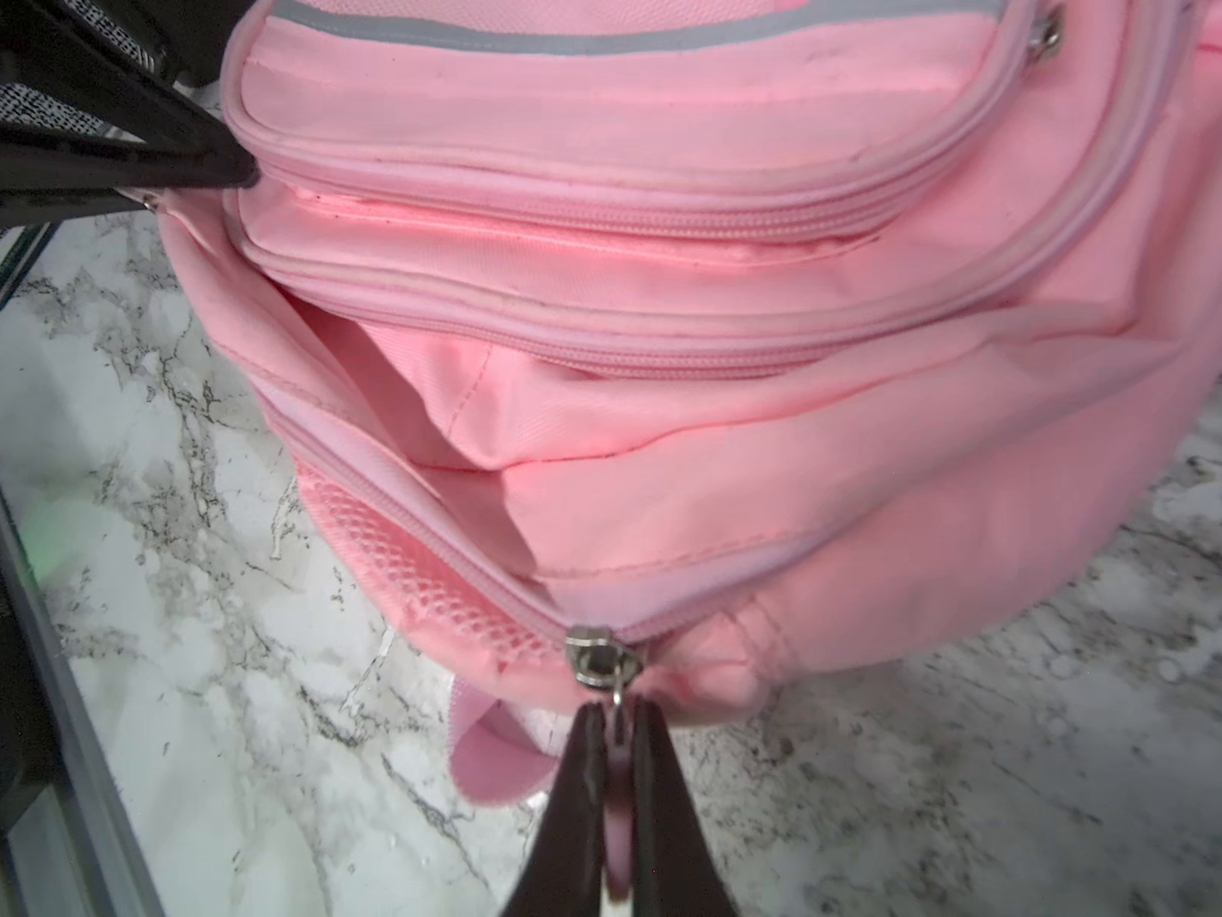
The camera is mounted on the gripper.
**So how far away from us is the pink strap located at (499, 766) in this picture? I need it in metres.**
Approximately 0.134 m.

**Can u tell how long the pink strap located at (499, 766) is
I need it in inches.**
It comes to about 1.1 in.

